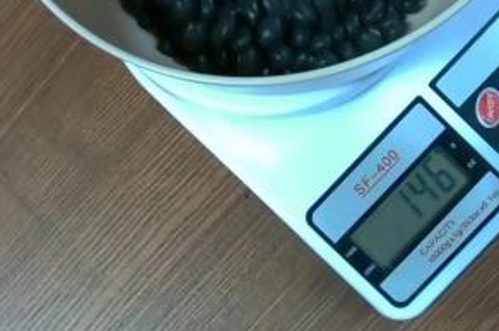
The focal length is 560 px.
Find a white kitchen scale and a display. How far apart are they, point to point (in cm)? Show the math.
White kitchen scale: pixel (400, 173), depth ≈ 22.2 cm
Display: pixel (434, 183), depth ≈ 22.3 cm
Difference in the image plane ≈ 1.4 cm
Depth difference = 22.3 − 22.2 = 0.1 cm
Total distance = √(difference in the image plane² + depth difference²) = √(1.4² + 0.1²) = 1.4 cm
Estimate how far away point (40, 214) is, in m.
0.26
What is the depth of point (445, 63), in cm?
22.1
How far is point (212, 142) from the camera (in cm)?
22.5
